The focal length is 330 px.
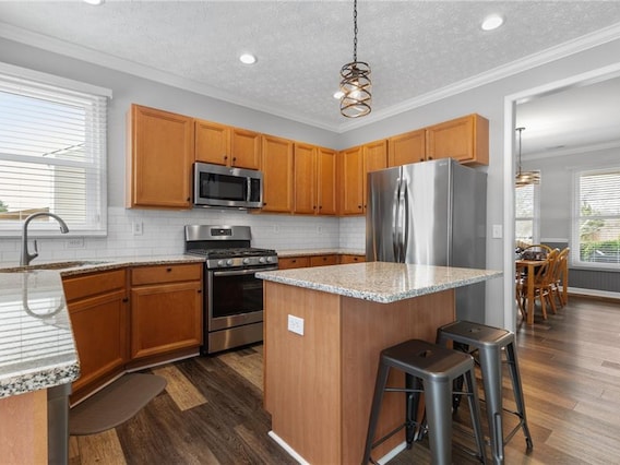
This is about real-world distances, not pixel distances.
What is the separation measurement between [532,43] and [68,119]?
3995 mm

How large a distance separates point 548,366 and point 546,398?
696mm

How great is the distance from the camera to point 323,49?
2846 mm

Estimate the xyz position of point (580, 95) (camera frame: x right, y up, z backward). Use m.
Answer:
(3.12, 1.58, -3.79)

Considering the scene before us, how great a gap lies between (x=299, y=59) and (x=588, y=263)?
6133 mm

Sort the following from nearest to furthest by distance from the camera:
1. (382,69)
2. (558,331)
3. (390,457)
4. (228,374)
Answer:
(390,457) → (228,374) → (382,69) → (558,331)

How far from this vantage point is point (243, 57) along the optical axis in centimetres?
298

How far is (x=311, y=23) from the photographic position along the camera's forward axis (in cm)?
249

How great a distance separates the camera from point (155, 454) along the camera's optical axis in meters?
1.71

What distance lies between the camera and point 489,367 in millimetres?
1534

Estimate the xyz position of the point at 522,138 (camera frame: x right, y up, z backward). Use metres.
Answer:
(3.45, 1.54, -5.35)

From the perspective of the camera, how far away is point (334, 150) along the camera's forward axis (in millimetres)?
4723

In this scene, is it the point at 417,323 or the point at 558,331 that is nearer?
the point at 417,323

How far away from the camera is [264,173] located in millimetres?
3877

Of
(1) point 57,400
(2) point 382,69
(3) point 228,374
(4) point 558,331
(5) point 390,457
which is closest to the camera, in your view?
(1) point 57,400

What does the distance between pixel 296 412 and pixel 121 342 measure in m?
1.69

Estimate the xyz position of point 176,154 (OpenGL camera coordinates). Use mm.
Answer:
(-1284, 751, -3197)

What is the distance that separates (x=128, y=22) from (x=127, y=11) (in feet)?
0.48

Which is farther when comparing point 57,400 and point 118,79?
point 118,79

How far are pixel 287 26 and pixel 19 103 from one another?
2225 mm

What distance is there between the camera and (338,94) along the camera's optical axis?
12.0 feet

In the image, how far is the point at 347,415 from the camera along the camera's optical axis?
148cm

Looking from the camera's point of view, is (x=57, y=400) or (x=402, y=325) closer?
(x=57, y=400)
